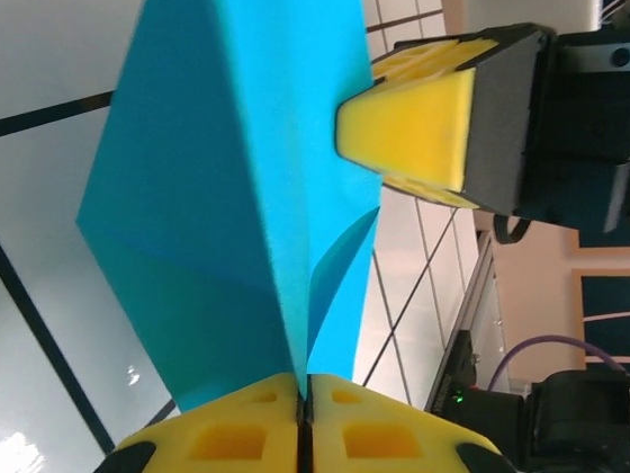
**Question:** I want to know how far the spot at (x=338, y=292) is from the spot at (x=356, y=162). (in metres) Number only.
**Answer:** 0.039

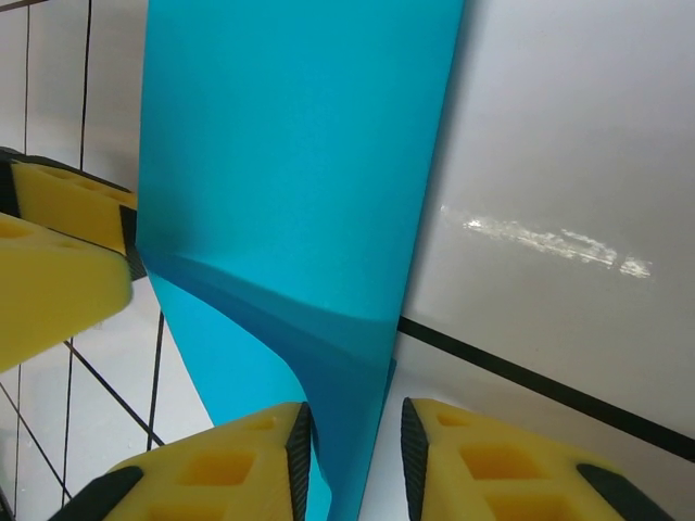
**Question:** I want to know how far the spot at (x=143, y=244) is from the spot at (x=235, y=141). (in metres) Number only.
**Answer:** 0.052

